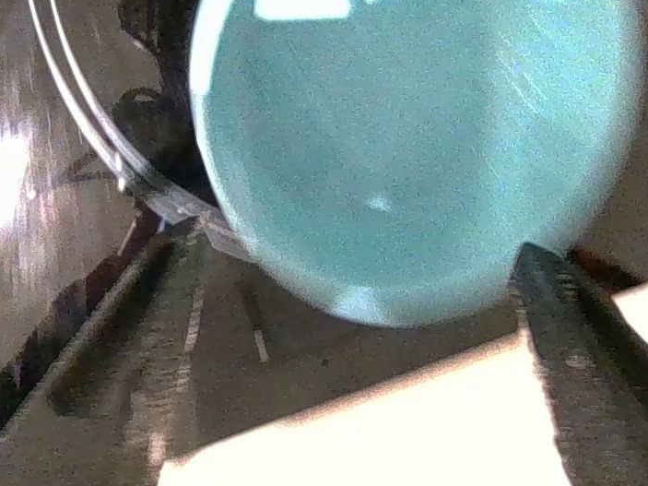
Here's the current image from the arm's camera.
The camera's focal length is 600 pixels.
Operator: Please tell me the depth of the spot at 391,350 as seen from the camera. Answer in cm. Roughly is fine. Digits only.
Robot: 28
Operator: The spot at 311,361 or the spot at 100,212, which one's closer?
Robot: spot at 100,212
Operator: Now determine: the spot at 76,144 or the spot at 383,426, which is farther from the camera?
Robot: spot at 383,426
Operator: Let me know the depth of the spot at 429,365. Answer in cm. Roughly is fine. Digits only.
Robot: 29
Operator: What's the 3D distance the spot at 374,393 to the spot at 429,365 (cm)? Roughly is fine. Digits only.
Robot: 3
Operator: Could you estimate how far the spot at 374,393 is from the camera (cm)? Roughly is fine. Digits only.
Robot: 28
